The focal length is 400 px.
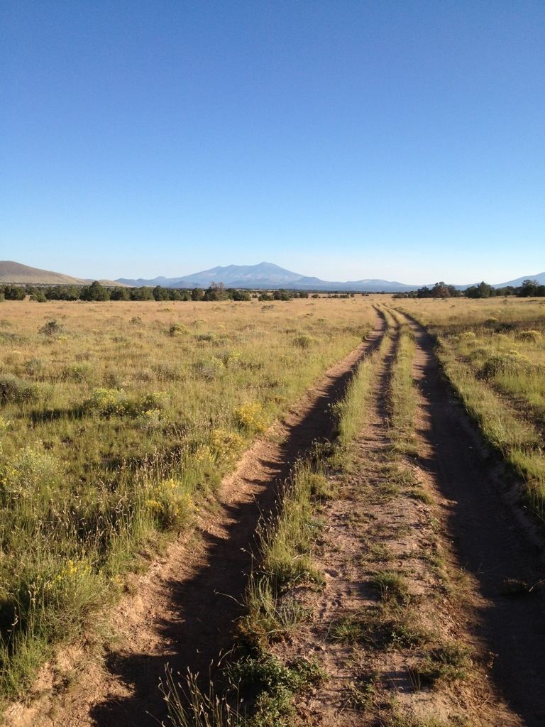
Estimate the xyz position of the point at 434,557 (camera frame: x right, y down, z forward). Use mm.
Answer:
(1921, 2299, 4766)

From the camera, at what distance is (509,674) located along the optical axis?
3.39m

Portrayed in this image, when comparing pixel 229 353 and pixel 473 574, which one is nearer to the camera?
pixel 473 574

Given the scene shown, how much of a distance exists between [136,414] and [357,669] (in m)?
7.44

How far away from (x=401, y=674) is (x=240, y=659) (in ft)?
4.32

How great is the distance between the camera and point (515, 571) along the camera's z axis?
15.4 feet

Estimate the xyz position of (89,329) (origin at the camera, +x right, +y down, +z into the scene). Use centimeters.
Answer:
(-1212, -224, 2669)

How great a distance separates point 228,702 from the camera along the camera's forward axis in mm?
3129

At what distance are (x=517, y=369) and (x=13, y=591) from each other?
14.9 meters

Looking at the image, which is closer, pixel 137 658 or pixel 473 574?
pixel 137 658

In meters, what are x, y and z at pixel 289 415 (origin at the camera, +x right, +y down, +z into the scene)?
(0.47, 1.41, 10.87)

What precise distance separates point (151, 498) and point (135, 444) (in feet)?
8.14

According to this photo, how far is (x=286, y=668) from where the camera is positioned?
3.22m

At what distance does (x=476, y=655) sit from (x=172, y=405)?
26.0ft

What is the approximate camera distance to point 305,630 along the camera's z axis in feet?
12.2

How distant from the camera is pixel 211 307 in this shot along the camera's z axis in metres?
54.5

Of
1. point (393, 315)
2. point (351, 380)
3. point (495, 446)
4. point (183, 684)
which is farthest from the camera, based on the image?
point (393, 315)

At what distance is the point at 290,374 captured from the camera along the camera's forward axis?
13891mm

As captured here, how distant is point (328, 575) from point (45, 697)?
275 cm

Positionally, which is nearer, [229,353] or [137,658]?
[137,658]

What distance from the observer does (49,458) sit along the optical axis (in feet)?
21.5

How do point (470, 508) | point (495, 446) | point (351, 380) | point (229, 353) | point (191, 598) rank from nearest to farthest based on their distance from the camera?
1. point (191, 598)
2. point (470, 508)
3. point (495, 446)
4. point (351, 380)
5. point (229, 353)

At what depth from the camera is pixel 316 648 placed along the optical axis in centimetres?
353
